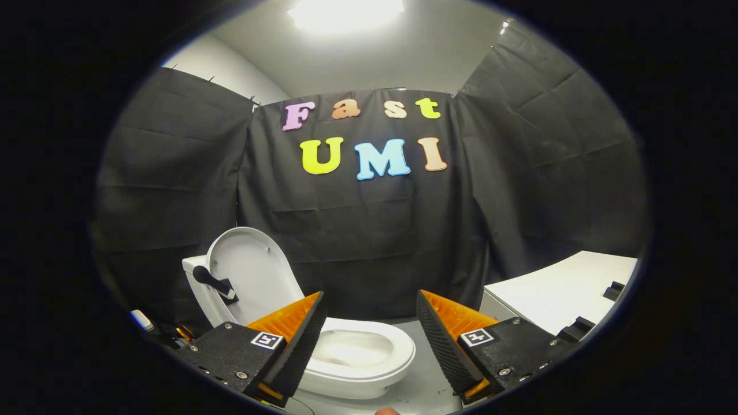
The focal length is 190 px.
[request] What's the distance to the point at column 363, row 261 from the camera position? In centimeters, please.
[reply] about 113.8 cm
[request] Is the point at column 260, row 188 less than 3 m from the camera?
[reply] yes
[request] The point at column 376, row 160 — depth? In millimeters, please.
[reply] about 1261 mm
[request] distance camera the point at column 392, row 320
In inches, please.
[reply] about 41.5 in
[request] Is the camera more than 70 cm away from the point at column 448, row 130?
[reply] yes
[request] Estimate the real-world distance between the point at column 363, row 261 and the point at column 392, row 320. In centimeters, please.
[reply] about 52.6 cm
